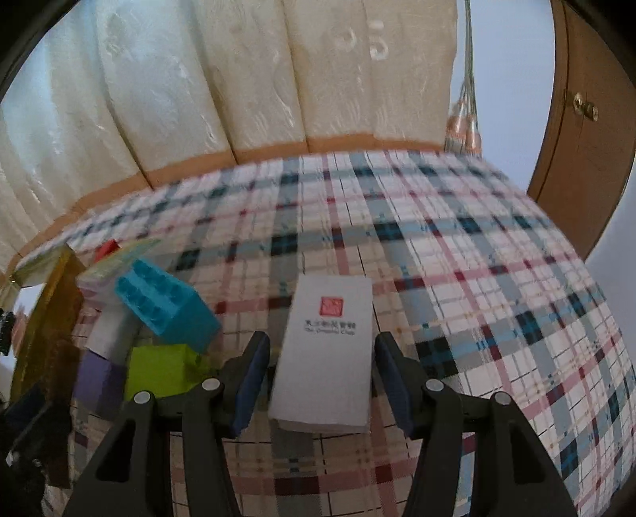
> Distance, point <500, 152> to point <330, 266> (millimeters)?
456 mm
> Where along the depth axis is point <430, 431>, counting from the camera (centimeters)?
5.6 cm
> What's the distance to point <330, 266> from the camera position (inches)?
6.7 in
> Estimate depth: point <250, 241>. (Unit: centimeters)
19.3 cm
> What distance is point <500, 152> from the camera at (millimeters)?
342 mm
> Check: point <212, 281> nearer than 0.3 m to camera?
yes
